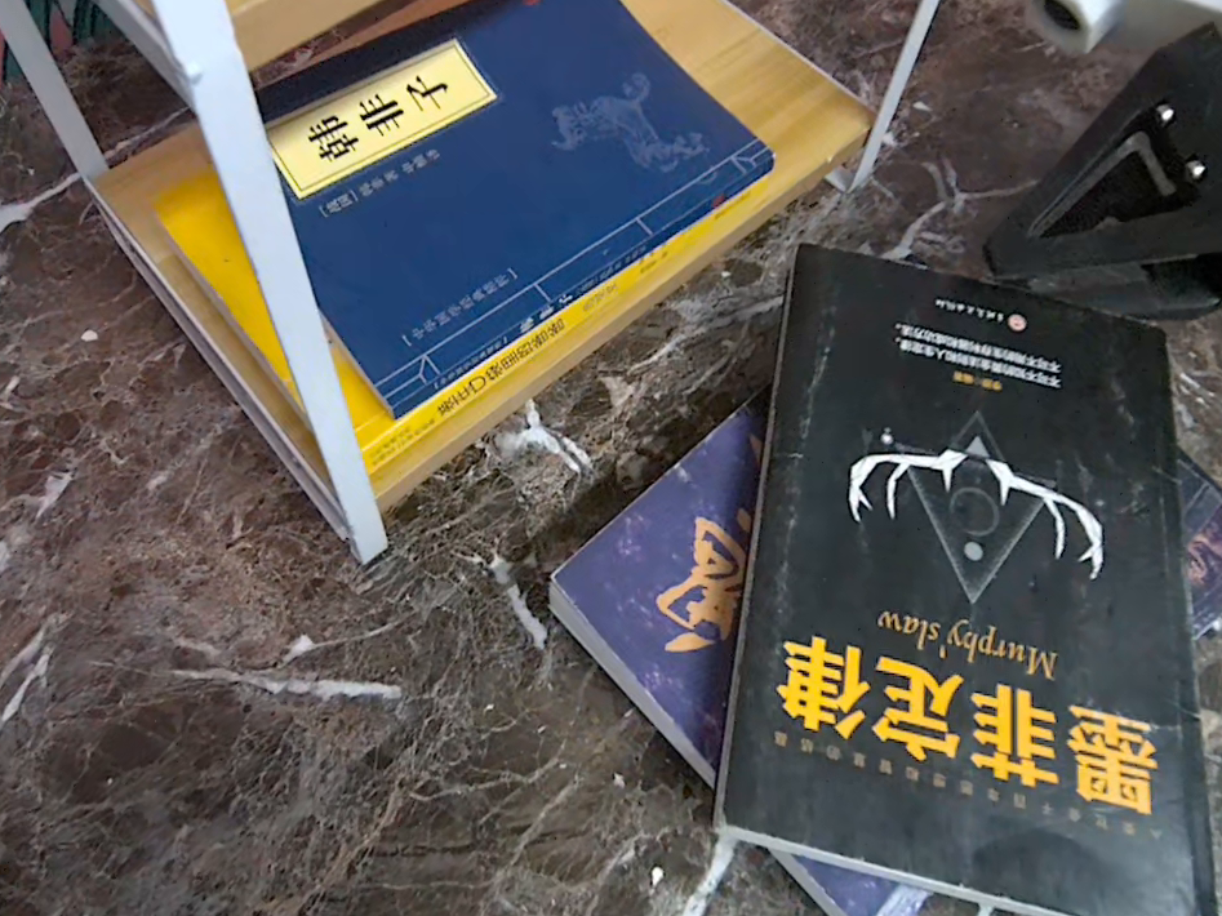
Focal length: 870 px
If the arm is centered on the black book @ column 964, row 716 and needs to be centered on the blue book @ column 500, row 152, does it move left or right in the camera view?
Left
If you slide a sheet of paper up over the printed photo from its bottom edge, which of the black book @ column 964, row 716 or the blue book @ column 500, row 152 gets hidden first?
The black book
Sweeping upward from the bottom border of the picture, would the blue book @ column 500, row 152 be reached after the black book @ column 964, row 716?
Yes
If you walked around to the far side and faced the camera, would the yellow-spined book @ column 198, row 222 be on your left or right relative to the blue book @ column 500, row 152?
Right
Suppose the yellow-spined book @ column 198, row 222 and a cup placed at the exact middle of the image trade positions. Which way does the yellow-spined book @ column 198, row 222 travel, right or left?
Right
